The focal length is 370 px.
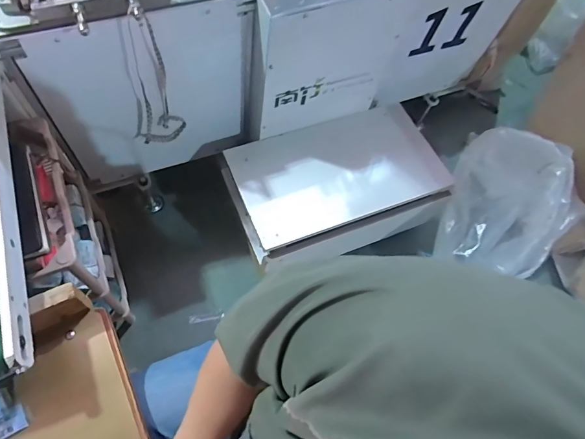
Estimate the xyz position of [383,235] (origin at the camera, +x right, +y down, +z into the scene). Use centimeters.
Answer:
(27.3, 4.9, 117.0)

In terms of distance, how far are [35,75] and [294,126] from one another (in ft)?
2.052

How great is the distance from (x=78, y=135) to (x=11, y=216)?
0.436 m

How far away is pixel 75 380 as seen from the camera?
488 millimetres

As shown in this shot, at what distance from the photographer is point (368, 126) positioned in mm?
1222

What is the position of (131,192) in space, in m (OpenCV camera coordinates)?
(-0.512, -0.087, 1.133)

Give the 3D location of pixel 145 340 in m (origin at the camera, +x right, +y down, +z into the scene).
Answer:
(-0.394, 0.321, 0.964)

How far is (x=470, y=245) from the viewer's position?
110.4cm

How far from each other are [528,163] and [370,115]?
0.446 metres

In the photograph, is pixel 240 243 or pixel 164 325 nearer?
pixel 164 325

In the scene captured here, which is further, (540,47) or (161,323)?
(540,47)

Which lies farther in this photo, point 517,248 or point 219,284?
point 219,284

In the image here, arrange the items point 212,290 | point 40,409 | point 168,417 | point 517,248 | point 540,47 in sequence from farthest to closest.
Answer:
point 540,47, point 212,290, point 517,248, point 168,417, point 40,409

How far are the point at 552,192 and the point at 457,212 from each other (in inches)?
8.68

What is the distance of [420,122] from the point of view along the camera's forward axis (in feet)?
4.678

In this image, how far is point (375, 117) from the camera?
47.43 inches

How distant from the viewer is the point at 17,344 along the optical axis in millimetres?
406

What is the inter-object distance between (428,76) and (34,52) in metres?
1.106

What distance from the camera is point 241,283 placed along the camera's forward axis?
3.528 ft

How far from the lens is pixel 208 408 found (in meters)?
0.426

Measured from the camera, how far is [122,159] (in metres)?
0.977

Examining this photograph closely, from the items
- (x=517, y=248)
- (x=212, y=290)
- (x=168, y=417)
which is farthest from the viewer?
(x=212, y=290)

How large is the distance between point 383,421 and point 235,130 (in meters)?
0.983
